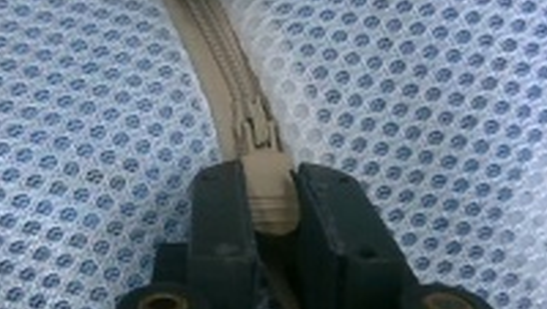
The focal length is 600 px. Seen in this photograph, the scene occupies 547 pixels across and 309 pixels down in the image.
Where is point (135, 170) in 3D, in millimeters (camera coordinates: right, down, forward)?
(-22, 3, 92)

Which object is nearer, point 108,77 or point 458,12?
point 108,77

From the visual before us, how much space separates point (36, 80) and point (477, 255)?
88 mm

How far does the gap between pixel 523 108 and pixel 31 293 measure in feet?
0.33

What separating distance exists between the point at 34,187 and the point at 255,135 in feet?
0.12

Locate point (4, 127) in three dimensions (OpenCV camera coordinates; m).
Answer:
(-0.045, -0.005, 0.096)

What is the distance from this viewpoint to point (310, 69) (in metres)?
0.12

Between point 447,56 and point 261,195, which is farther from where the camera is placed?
point 447,56

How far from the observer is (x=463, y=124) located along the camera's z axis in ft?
0.41

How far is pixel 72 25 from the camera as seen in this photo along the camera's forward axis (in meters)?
0.11

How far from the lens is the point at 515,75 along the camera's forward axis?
12.6cm

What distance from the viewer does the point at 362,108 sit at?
0.12 m

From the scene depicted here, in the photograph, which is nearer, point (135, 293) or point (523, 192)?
point (135, 293)

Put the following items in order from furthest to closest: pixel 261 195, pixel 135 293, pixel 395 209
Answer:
pixel 395 209, pixel 261 195, pixel 135 293

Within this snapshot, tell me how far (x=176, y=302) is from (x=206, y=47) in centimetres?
5.1

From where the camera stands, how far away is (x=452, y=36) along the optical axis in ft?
0.41

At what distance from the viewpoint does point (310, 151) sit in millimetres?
106

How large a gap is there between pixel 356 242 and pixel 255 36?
0.162 feet

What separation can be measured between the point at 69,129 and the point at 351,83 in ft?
0.19

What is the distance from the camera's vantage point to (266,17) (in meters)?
0.12

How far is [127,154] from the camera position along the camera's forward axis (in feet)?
0.30

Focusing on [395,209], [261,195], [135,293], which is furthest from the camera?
[395,209]

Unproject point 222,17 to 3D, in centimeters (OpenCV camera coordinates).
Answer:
(-0.9, -2.5, 10.8)
